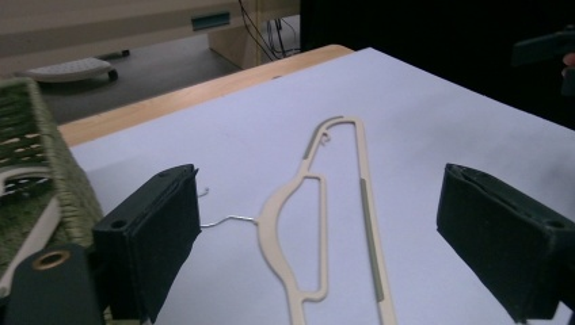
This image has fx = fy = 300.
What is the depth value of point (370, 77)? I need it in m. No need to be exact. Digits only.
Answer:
0.57
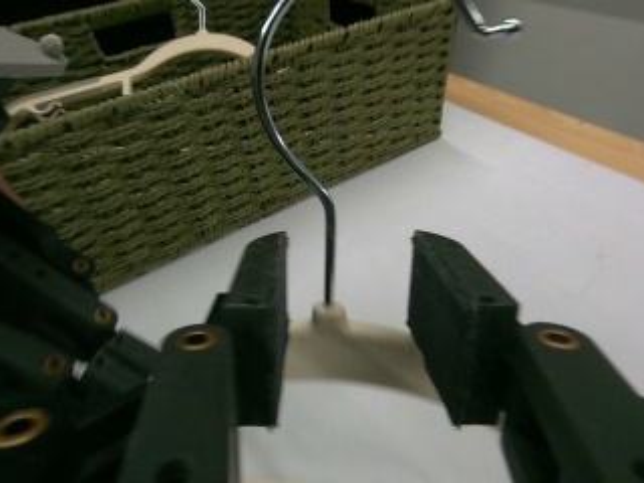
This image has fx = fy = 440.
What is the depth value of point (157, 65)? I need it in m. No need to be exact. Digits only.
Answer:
0.42
